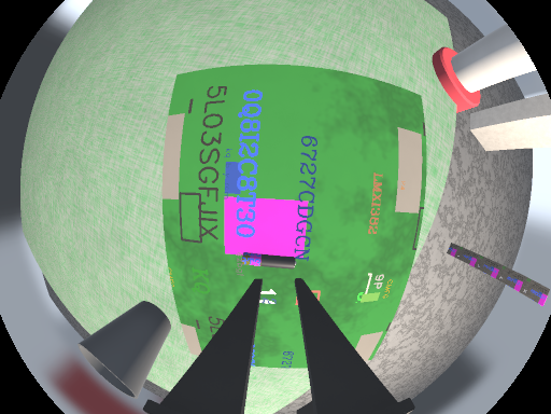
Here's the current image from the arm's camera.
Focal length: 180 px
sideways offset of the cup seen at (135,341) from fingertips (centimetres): left by 14
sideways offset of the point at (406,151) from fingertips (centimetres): right by 12
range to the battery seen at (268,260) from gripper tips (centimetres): 2
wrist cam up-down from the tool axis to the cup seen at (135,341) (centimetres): down by 7
